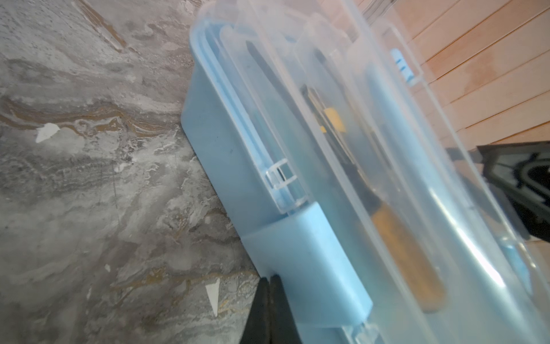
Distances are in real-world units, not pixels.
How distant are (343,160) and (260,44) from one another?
0.208ft

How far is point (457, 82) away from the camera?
47.6 centimetres

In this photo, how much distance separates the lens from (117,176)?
0.122 metres

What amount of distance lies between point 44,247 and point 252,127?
11.6 centimetres

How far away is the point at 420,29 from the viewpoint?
20.38 inches

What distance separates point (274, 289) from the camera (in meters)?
0.082

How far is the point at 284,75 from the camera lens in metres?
0.089

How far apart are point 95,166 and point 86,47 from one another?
0.086 m

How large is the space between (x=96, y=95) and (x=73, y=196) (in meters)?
0.066

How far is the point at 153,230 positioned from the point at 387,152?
135 millimetres

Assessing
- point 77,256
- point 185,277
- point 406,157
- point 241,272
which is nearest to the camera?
point 406,157

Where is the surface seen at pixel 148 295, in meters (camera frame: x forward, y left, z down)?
(0.110, 0.070, 0.063)

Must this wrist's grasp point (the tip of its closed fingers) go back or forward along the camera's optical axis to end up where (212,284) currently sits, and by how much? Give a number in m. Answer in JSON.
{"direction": "forward", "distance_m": 0.037}

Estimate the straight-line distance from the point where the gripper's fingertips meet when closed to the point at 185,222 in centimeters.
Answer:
7.4

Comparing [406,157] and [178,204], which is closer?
[406,157]

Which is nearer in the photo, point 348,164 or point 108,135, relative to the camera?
point 348,164

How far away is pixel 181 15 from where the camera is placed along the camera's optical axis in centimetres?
20.0

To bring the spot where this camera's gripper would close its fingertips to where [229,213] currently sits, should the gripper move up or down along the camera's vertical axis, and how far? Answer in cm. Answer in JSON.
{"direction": "up", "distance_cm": 2.5}

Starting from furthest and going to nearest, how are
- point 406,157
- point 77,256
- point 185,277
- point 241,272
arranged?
point 241,272 > point 185,277 > point 77,256 > point 406,157

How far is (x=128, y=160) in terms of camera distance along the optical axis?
5.04 inches

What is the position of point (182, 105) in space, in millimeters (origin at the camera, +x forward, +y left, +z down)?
(164, 75, -57)

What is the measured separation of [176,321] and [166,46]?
0.205 meters

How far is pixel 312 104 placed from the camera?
0.089m

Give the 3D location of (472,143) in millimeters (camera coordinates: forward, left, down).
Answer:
(468, -493, -76)

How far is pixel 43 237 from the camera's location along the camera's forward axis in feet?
0.314

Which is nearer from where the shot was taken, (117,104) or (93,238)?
(93,238)

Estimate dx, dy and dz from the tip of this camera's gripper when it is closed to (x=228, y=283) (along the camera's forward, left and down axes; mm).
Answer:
(42, 28, 19)
